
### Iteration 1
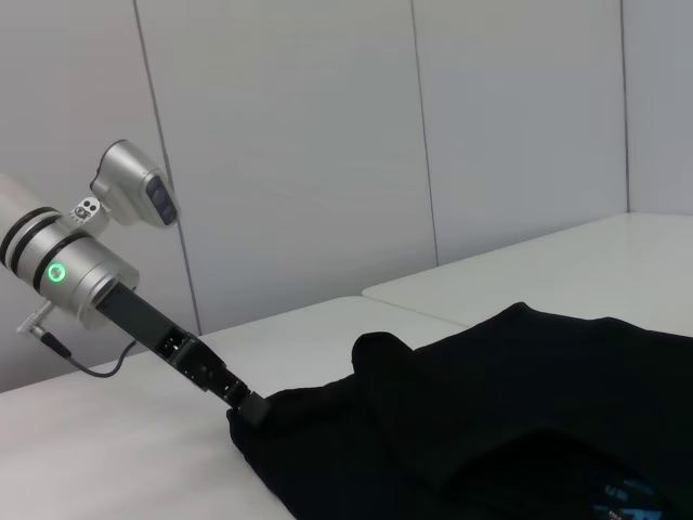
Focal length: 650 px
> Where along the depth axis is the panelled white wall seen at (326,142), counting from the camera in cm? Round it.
Approx. 96 cm
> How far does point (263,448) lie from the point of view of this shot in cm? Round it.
Approx. 48 cm
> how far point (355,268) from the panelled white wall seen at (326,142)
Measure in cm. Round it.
Approx. 19 cm
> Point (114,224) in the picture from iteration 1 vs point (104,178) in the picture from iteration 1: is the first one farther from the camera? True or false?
True
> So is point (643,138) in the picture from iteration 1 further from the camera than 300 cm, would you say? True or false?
False

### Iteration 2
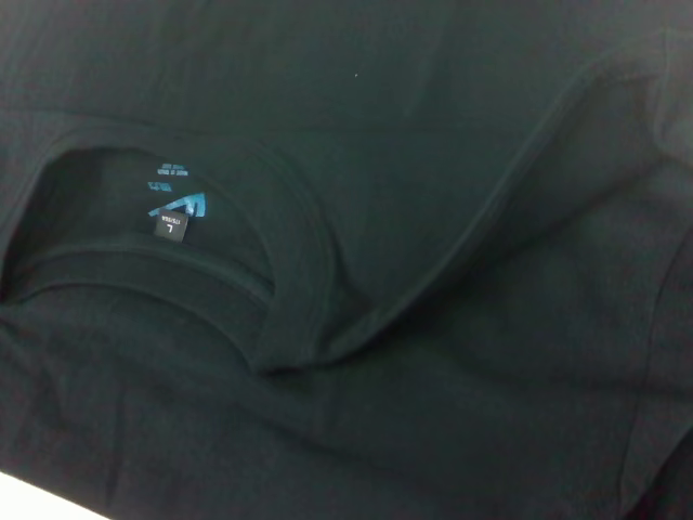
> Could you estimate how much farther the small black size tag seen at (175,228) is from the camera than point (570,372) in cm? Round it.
Approx. 10 cm
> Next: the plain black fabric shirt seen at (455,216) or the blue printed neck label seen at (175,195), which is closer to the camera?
The plain black fabric shirt

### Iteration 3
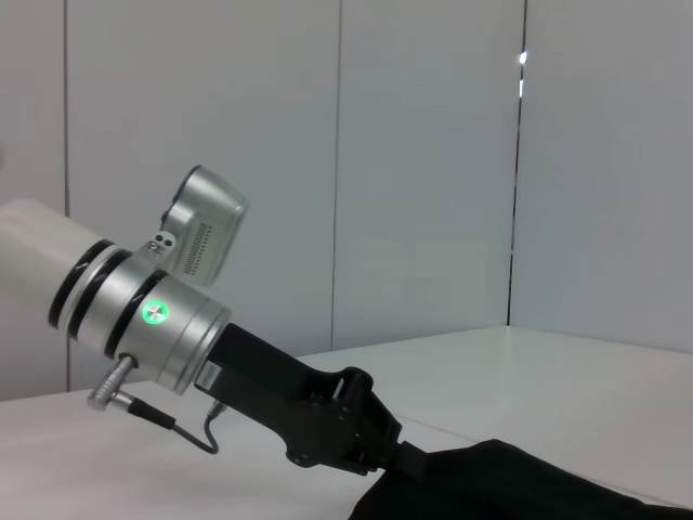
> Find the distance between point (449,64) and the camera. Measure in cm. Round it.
Approx. 114 cm
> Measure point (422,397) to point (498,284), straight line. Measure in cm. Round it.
Approx. 55 cm
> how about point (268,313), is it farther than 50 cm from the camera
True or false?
True
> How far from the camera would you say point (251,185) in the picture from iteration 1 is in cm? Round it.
Approx. 92 cm
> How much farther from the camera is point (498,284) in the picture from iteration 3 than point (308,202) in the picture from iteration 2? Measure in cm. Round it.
96 cm
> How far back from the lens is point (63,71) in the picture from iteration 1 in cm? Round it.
Approx. 80 cm
